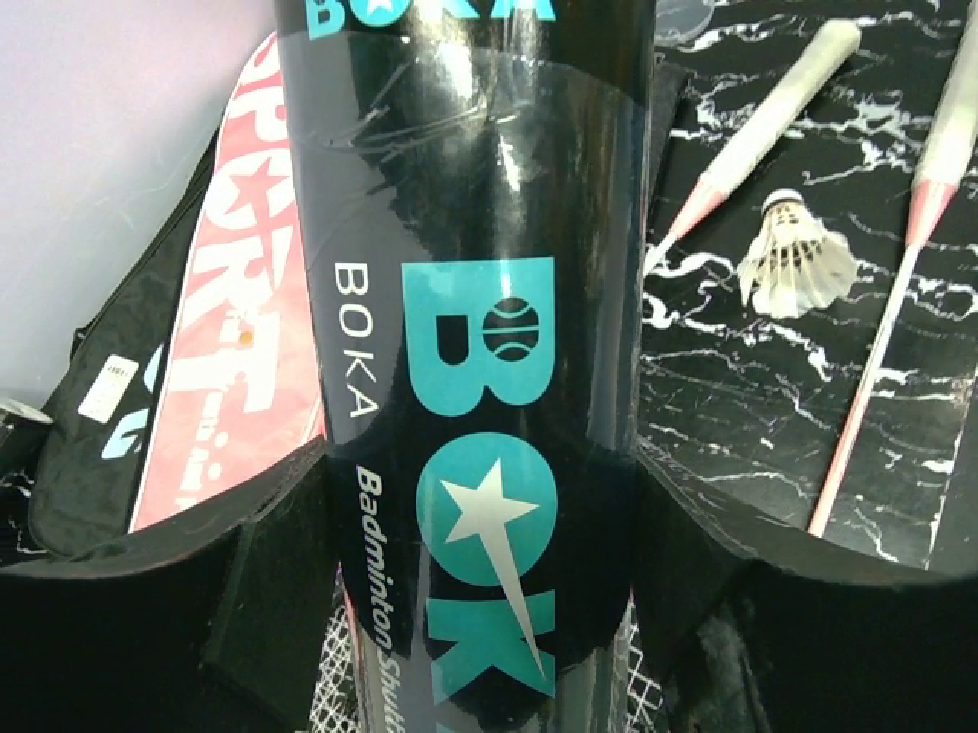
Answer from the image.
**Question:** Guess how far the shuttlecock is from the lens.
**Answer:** Around 14.2 inches

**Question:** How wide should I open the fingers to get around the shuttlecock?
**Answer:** Around 2.4 inches

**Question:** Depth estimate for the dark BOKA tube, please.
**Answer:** Around 3.3 inches

